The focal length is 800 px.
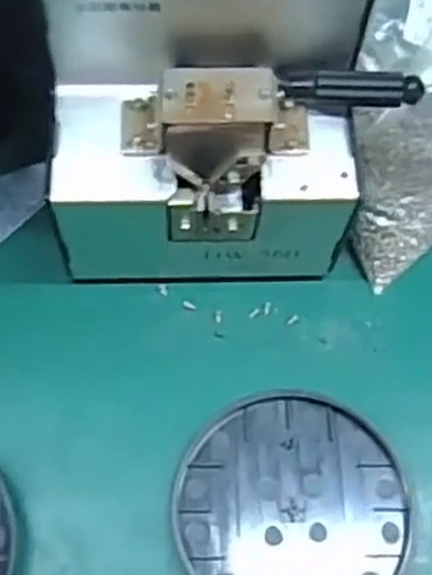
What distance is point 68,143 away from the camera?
318 mm

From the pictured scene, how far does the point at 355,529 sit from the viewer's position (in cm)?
33.8

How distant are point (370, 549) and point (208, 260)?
0.142 m

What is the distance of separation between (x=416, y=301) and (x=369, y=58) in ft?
0.388

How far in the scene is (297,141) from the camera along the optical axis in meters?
0.321

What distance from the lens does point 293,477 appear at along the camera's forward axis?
0.348 metres

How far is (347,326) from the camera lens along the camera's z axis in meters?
0.379

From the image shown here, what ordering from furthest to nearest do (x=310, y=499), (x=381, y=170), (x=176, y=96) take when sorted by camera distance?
1. (x=381, y=170)
2. (x=310, y=499)
3. (x=176, y=96)

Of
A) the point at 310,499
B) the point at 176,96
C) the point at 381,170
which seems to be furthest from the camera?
the point at 381,170

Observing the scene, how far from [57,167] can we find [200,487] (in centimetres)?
14.7

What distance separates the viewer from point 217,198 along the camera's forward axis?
32.2 cm

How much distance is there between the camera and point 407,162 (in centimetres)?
38.5

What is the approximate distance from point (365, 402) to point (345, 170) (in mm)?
110

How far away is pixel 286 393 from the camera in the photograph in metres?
0.364

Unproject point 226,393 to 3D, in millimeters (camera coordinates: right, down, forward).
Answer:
(5, 48, 364)

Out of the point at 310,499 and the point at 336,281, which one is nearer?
the point at 310,499

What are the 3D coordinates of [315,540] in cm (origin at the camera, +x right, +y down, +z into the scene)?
(4.2, 10.6, 33.6)

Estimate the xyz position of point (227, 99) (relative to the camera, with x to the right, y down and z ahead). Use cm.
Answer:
(0.5, -7.1, 29.9)

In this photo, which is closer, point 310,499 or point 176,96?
point 176,96

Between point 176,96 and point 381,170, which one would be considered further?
point 381,170

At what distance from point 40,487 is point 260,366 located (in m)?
0.112

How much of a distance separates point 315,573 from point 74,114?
0.698ft

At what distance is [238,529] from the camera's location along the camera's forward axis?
33.7 centimetres
